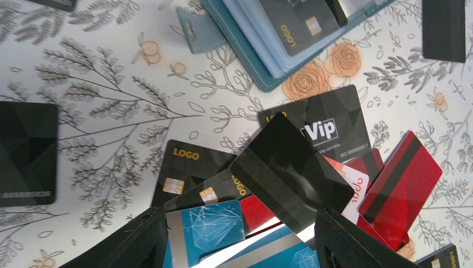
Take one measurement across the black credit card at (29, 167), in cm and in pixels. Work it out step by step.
True span: about 5.3 cm
Edge pixels: (29, 103), (29, 205)
Span in the image = 205 - 103 = 102 px
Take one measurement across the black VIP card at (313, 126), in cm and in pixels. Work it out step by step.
True span: about 4.2 cm
Edge pixels: (305, 98), (322, 154)
Span in the image = sqrt((322 - 305)^2 + (154 - 98)^2) = 59 px
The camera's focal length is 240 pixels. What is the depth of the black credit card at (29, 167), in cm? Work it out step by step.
Distance from the camera = focal length * true span / span in the image = 240 * 5.3 / 102 = 12.5 cm
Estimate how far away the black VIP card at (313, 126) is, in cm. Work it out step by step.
Distance from the camera = focal length * true span / span in the image = 240 * 4.2 / 59 = 17.1 cm
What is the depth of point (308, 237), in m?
0.165
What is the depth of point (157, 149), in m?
0.144
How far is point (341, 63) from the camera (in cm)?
18.4
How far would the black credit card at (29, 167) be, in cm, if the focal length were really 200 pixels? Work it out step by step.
Distance from the camera = focal length * true span / span in the image = 200 * 5.3 / 102 = 10.4 cm
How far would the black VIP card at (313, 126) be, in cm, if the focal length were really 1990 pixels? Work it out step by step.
Distance from the camera = focal length * true span / span in the image = 1990 * 4.2 / 59 = 141.7 cm
